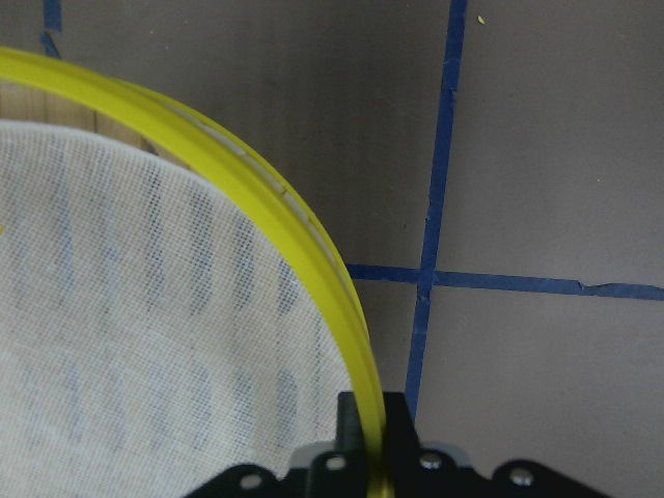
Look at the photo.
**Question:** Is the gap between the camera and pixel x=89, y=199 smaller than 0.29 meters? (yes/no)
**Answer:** yes

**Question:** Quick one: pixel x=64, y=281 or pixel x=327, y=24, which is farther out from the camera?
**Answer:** pixel x=327, y=24

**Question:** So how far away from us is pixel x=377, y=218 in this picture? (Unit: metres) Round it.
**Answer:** approx. 0.31 meters

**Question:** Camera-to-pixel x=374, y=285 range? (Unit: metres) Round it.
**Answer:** approx. 0.32 meters

